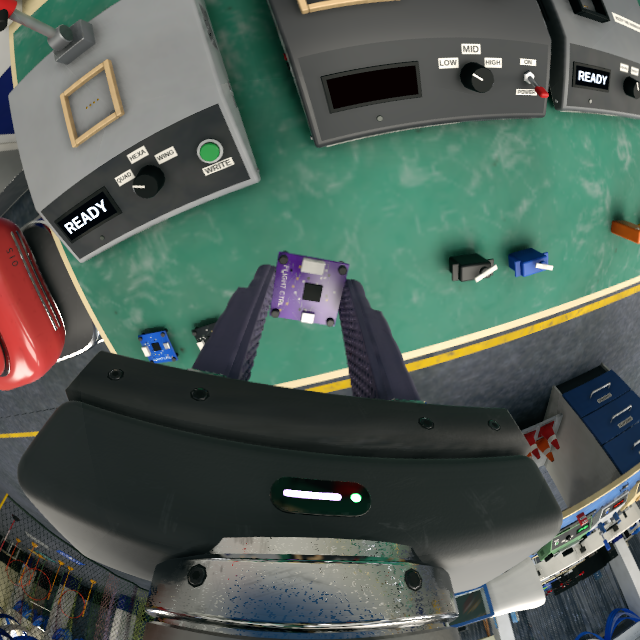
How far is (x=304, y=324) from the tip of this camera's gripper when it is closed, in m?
0.17

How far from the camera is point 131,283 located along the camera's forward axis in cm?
33.7

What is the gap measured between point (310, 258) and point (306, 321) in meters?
0.04

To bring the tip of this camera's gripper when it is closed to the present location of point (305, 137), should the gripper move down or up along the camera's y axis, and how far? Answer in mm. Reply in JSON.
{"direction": "up", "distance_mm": 161}

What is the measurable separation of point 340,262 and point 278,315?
54mm

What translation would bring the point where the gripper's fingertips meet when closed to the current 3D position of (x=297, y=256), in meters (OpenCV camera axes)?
(-0.006, -0.019, -0.015)

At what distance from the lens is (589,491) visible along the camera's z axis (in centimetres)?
112.6

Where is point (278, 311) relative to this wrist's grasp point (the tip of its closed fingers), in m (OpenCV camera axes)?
(-0.020, 0.016, -0.001)

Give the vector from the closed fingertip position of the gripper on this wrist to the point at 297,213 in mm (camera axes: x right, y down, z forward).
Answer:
(-15, -90, 102)

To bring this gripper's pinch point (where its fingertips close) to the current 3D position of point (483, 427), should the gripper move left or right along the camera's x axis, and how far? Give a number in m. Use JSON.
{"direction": "right", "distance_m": 0.055}

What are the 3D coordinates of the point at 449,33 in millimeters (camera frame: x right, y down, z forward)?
(112, -247, 168)

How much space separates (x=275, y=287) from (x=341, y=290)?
4.3 cm

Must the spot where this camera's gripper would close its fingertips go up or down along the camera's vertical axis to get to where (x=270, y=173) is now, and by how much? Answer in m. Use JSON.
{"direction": "up", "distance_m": 0.128}

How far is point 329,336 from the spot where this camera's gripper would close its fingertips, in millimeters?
178

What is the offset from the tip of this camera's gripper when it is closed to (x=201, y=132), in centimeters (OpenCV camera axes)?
(-9.5, -14.2, 1.5)

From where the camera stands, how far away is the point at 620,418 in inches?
43.38

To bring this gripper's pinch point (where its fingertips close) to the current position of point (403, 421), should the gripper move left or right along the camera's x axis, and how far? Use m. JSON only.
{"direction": "right", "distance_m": 0.030}

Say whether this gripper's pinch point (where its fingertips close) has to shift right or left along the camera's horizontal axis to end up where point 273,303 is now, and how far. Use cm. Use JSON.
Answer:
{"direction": "left", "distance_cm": 2.3}

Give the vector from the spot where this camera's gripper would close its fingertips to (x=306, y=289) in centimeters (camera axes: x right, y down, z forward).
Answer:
(-0.1, 0.1, -0.6)

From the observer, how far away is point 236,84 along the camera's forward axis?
0.24 m
